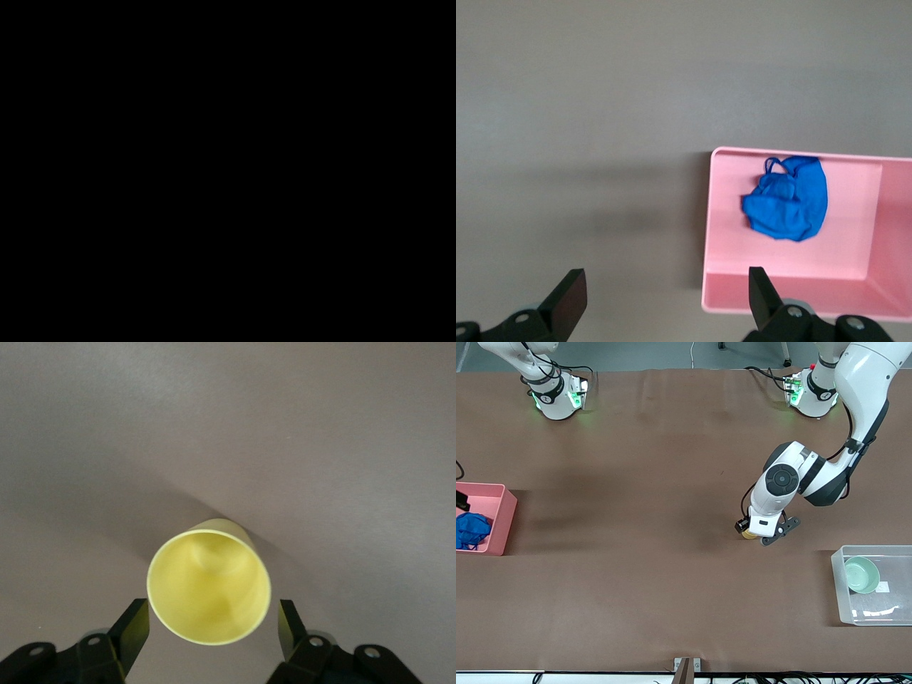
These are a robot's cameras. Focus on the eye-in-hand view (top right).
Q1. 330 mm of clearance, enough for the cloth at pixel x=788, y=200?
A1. Yes

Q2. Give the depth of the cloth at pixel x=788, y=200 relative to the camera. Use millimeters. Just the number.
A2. 439

